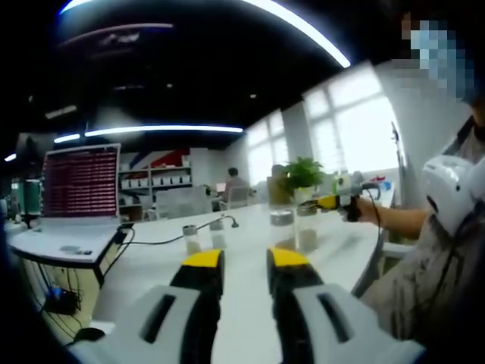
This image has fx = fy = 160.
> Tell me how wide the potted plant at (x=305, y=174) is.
About 35.0 centimetres.
